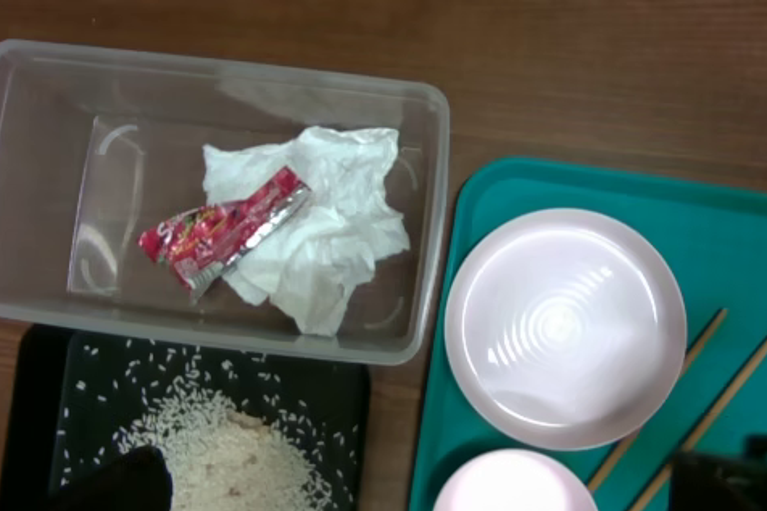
how far left-right is the white tissue relative to the hand
I need it in millimeters. A rough figure will do. Positive means left.
90

Relative to the TCP, is the red wrapper off to the right? Return a boolean.
False

how far forward along the tool axis is the white tissue relative to the finger tips
I need it in millimeters. A rough figure will do.
308

